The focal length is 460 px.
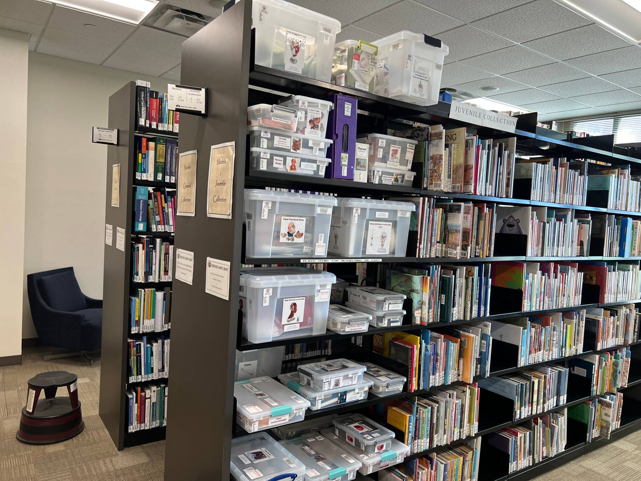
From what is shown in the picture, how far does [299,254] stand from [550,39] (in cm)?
304

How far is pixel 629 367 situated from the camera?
3.74m

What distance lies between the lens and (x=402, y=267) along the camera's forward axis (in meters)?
2.52

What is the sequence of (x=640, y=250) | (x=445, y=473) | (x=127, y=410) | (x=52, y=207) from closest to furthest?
(x=445, y=473), (x=127, y=410), (x=640, y=250), (x=52, y=207)

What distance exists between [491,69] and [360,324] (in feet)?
11.3

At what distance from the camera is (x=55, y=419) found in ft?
9.93

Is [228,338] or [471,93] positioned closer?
[228,338]

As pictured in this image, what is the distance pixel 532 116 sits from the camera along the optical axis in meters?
2.72

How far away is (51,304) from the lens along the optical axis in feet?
15.1

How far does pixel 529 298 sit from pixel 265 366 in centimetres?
170

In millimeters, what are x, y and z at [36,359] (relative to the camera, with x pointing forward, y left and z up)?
(4566, 2842, -1196)

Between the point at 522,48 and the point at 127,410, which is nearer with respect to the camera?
the point at 127,410

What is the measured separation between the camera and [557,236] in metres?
3.00

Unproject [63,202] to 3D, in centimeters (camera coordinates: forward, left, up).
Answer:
(501, 282, 42)

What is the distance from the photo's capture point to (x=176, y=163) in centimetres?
261

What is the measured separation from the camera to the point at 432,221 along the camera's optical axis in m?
2.38

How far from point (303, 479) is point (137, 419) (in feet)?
5.34

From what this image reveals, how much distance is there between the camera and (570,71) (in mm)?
4355

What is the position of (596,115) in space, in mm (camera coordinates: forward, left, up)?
(5984, -3624, 1642)

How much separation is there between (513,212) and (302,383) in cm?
173

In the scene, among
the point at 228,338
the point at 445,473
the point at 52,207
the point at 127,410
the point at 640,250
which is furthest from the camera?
the point at 52,207

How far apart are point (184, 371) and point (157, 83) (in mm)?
4402

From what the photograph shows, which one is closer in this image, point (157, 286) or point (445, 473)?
point (445, 473)
